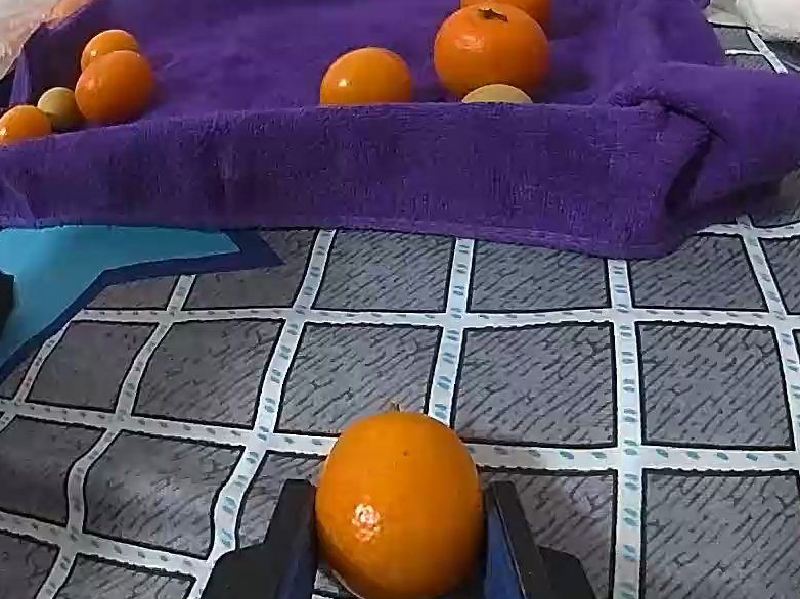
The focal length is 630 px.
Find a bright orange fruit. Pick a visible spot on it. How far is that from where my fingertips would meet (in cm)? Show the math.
Where the fingertips would meet: at (403, 513), depth ~ 12.9 cm
Bright orange fruit: at (399, 495), depth ~ 10.3 cm
Forward = object depth - fingertip depth = 10.3 - 12.9 = -2.6 cm
Right of the fingertips ~ -0.1 cm
Down from the fingertips ~ -1.1 cm
Distance = sqrt(forward**2 + right**2 + down**2) = sqrt((-2.6)**2 + (-0.1)**2 + (-1.1)**2) = 2.8 cm
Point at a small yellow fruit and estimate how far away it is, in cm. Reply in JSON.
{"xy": [58, 103], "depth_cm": 26.7}
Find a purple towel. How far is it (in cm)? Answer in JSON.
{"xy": [643, 140], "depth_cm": 14.8}
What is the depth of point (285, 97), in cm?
25.1
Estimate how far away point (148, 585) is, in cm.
12.3
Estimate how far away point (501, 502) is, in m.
0.107
